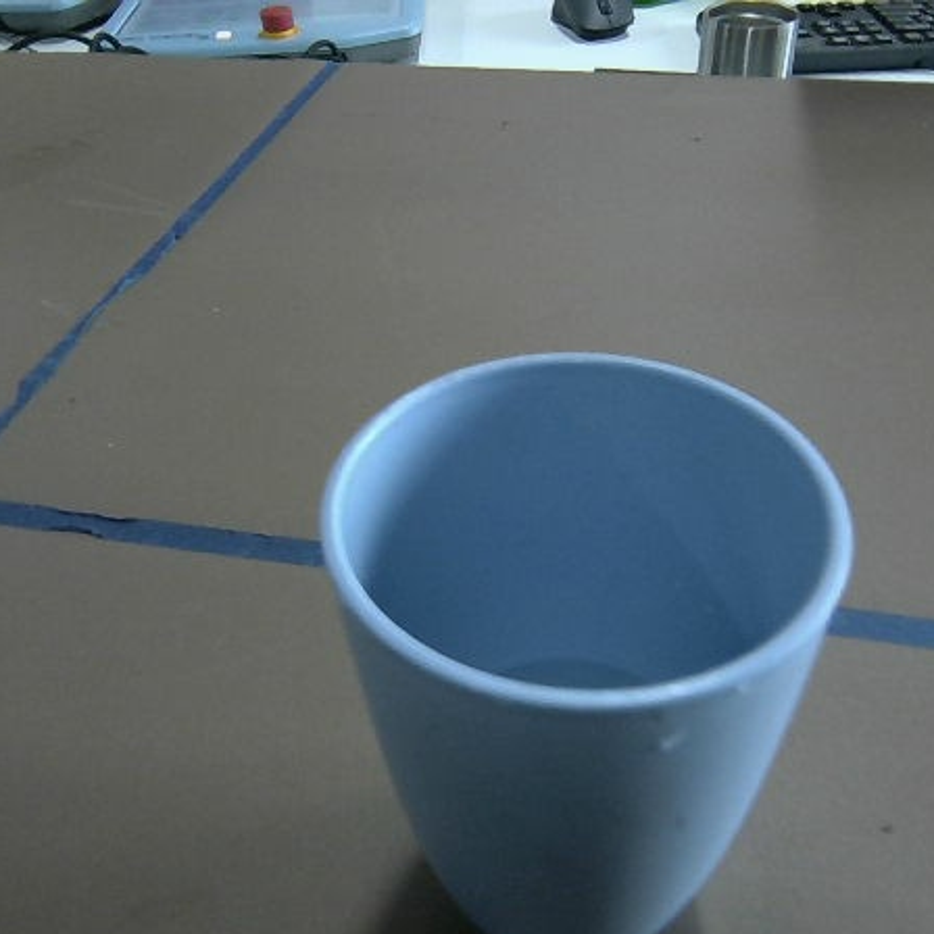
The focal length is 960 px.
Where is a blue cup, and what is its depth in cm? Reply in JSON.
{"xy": [591, 551], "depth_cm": 19.5}
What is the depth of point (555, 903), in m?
0.166
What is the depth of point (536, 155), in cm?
48.6
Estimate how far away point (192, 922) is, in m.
0.207
